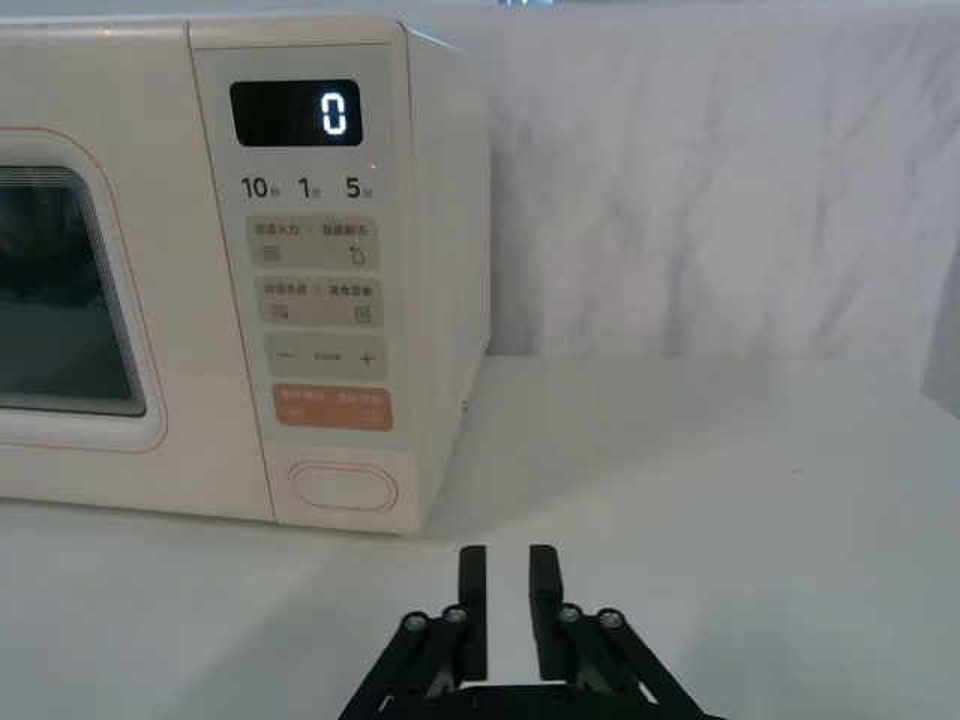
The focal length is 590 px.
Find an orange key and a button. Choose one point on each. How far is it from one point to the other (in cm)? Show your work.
Orange key: at (335, 410), depth: about 29.1 cm
Button: at (347, 488), depth: about 31.2 cm
Gap across the image: about 4.3 cm
Depth gap = 31.2 - 29.1 = 2.1 cm
Straight-line distance = sqrt(gap across the image^2 + depth gap^2) = sqrt(4.3^2 + 2.1^2) = 4.8 cm
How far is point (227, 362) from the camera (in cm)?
28.4
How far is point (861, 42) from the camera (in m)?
0.503
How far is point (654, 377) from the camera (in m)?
0.532
